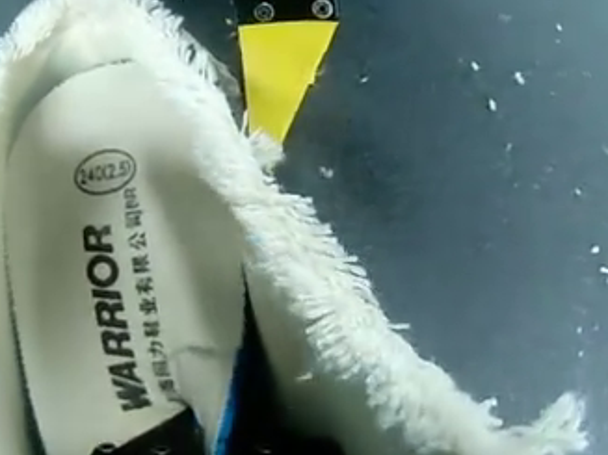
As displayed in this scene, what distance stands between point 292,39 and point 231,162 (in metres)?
0.033

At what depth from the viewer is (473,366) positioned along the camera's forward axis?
0.117m

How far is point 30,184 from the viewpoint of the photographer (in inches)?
3.24

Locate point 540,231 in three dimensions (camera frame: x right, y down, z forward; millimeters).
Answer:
(86, -1, 124)

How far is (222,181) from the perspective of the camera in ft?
0.281

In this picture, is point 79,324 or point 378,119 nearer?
point 79,324

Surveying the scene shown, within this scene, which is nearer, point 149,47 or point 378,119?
point 149,47

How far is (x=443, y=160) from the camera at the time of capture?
0.120m

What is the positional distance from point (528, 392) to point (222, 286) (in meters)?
0.118

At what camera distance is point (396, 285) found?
0.116 metres

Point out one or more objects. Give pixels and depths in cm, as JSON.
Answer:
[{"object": "printed insole", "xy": [95, 301], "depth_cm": 8.4}]

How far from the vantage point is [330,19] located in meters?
0.084

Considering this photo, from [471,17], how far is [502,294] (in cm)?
10.1

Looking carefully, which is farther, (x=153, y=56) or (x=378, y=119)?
(x=378, y=119)

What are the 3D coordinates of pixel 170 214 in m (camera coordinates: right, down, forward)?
(-0.031, -0.003, 0.089)

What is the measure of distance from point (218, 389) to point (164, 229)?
41 mm

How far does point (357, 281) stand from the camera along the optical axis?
111 mm

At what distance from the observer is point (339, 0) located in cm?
12.1
